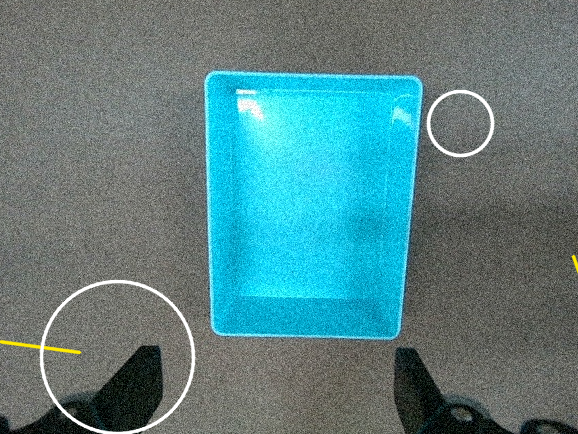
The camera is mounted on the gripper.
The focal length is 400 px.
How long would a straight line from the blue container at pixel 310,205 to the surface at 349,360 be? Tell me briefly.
Best guess: 260 mm.
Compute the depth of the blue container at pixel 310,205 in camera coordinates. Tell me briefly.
569 mm, roughly.
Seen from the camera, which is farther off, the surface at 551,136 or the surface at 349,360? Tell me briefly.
I'd go with the surface at 349,360.
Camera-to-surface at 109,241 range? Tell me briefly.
Roughly 591 mm.
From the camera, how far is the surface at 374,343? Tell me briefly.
That's 616 mm.
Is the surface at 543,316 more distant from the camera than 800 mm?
No
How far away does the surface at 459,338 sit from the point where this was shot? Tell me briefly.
Looks like 609 mm.
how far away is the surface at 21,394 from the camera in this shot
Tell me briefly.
The depth is 654 mm.
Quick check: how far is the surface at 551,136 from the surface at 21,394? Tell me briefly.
They're about 903 mm apart.
